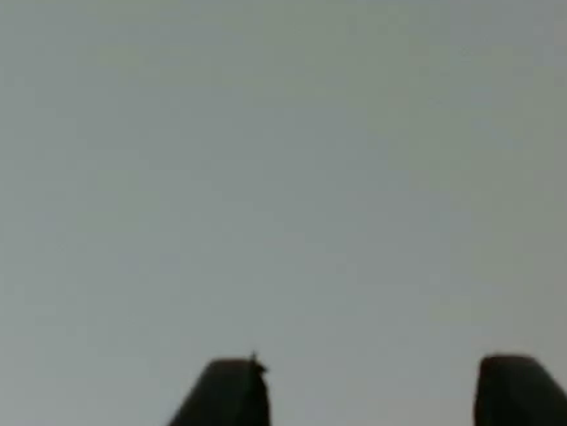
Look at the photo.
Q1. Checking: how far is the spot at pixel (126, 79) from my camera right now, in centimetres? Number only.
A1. 44.4

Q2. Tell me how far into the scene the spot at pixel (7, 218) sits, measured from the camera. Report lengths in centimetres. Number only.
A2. 45.5

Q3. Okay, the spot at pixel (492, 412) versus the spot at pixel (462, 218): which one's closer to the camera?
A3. spot at pixel (492, 412)

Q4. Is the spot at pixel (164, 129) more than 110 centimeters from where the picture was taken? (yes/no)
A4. No

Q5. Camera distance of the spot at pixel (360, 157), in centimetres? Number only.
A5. 45.7

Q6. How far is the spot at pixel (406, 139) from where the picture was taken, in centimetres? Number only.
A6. 45.6

